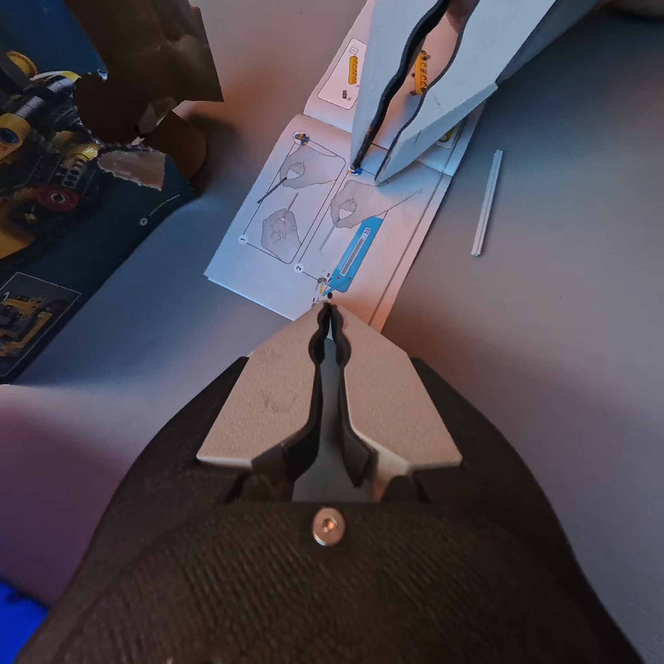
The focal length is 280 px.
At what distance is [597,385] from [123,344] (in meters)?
0.255

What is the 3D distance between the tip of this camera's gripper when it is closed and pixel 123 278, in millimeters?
117

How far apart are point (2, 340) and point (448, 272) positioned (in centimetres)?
22.2

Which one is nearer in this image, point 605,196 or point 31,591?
point 31,591

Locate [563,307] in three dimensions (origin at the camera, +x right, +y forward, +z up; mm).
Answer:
(131, 157, 14)

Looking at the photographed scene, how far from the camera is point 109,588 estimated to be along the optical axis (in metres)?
0.043

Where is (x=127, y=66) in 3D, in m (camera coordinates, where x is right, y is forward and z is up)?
(-0.099, 0.134, 0.128)

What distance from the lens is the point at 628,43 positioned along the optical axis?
0.191 meters

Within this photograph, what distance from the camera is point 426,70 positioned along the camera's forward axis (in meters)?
0.182

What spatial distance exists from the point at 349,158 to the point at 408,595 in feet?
0.638

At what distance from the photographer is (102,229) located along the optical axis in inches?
5.27

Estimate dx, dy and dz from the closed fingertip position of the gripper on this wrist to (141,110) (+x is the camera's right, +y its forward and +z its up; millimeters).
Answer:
(-106, 2, 108)

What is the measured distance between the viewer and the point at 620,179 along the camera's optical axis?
6.79 inches

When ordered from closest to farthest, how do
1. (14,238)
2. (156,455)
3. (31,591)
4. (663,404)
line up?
(156,455)
(14,238)
(31,591)
(663,404)

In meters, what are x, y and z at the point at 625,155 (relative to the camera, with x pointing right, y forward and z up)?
(0.185, 0.176, 0.112)

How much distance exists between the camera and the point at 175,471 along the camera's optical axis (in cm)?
6.2

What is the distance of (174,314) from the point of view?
0.153m

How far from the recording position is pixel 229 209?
16.4cm

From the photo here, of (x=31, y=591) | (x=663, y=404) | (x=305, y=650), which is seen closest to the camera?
(x=305, y=650)

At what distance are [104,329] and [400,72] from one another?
0.196 m

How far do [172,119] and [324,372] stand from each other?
17.7 cm

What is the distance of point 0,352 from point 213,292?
9.6cm

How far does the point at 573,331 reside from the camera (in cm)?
15.5

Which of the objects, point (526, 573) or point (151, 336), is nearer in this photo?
point (526, 573)

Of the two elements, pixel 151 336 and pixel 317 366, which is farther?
pixel 151 336

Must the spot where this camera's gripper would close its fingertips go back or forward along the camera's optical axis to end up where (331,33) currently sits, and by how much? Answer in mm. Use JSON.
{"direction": "forward", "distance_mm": 36}

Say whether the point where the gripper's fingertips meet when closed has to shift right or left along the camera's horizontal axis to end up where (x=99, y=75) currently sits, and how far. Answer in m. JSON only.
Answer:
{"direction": "left", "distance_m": 0.071}
